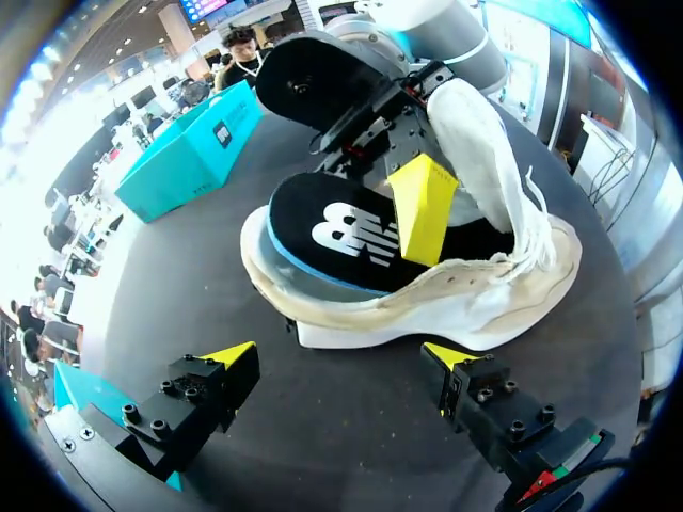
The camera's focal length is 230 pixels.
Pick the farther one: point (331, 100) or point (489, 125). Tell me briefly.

Point (331, 100) is further away.

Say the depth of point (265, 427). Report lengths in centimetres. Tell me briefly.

About 16.1 cm.

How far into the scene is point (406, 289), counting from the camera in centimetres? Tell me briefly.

I'd estimate 10.6 cm.

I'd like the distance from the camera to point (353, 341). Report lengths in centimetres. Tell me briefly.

About 17.2 cm.

